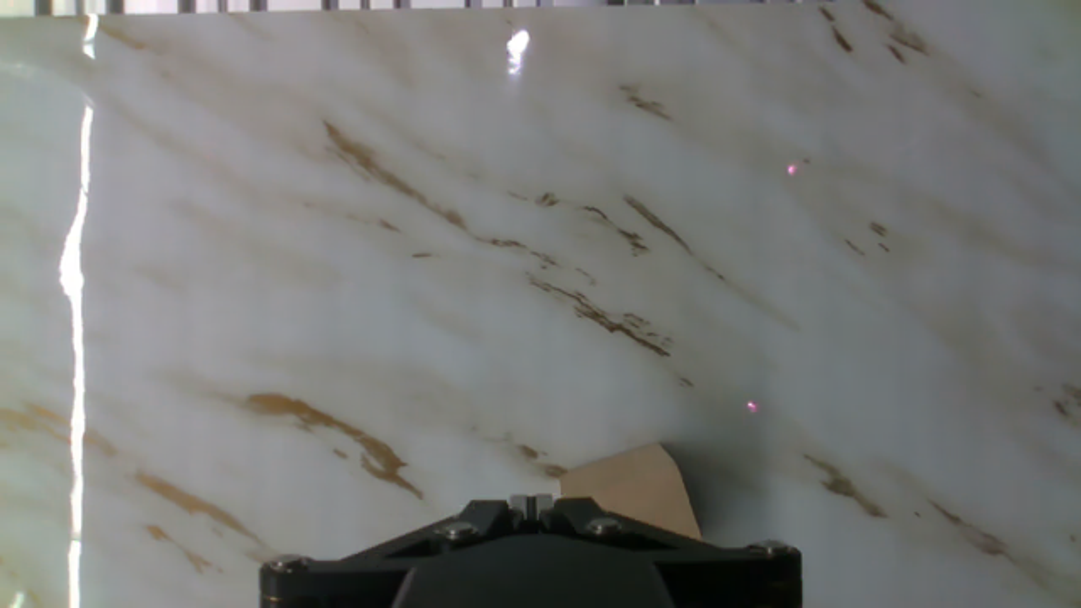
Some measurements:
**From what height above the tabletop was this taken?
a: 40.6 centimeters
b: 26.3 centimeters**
a

